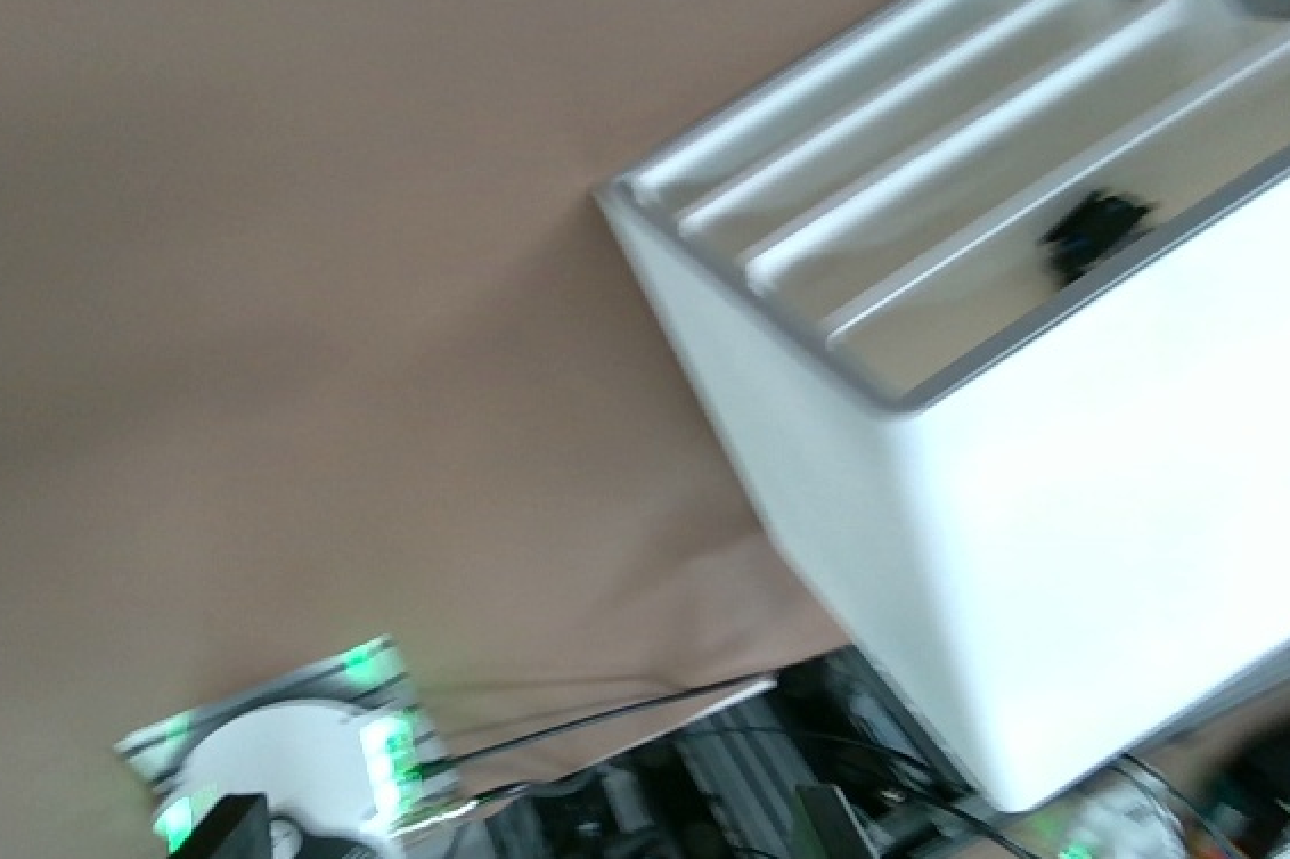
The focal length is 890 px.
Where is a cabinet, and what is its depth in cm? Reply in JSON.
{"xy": [1042, 440], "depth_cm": 32.4}
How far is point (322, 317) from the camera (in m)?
0.500
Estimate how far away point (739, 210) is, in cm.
45.4
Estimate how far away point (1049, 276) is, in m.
0.358
